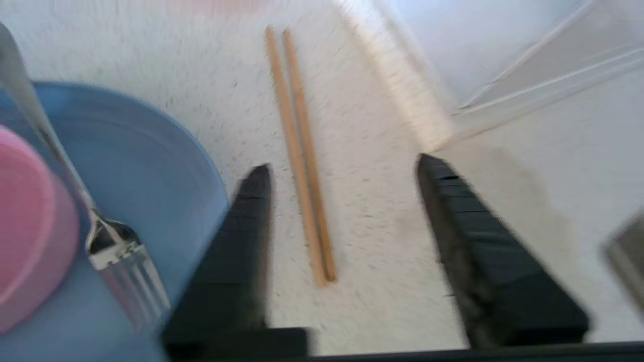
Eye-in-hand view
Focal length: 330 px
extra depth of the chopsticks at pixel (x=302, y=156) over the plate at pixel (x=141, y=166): 4.7 centimetres
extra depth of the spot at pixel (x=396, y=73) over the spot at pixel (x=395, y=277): 5.3 centimetres
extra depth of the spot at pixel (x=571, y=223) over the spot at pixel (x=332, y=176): 6.9 centimetres
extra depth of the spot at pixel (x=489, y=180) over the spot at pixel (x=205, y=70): 4.7 centimetres
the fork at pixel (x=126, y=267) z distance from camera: 19.7 centimetres
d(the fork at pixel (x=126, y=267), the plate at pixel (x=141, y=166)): 6.6 centimetres
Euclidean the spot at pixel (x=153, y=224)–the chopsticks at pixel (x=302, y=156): 11.8 centimetres
